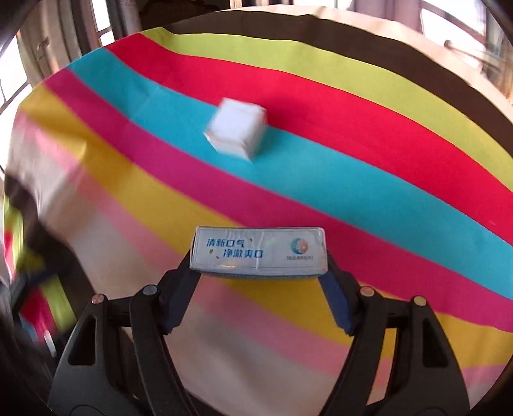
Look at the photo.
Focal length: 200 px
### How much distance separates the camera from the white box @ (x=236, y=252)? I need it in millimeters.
93 millimeters

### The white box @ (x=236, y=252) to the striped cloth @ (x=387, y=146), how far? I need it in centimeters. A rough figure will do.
19 centimeters

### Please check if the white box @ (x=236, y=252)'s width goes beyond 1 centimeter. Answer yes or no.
Yes

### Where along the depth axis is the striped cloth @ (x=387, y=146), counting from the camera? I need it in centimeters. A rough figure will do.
17 centimeters

